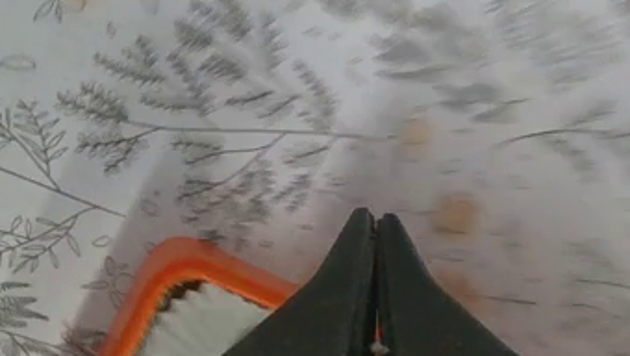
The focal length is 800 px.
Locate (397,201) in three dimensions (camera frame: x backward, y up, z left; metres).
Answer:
(-0.323, -0.009, -0.034)

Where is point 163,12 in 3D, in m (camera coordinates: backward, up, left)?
(-0.299, 0.062, 0.055)

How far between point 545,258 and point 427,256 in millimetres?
54

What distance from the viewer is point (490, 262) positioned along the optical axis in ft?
1.091

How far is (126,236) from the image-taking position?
0.303 metres

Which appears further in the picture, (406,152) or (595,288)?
(595,288)

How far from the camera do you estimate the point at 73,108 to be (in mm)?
296

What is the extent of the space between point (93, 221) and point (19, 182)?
2.9cm

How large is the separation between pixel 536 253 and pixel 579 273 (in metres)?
0.023

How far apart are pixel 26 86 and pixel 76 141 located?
0.085 ft

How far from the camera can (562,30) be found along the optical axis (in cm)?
33.2

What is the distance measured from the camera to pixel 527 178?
0.333m

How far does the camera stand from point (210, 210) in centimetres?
30.8

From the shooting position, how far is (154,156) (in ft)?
0.993

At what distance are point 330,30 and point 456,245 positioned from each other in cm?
10.2

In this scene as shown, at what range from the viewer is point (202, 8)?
30.2 cm

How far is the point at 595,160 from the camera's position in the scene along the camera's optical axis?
1.113 feet

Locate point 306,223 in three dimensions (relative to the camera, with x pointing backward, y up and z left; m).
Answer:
(-0.316, -0.017, 0.002)

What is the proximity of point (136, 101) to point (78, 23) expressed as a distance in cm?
3.4
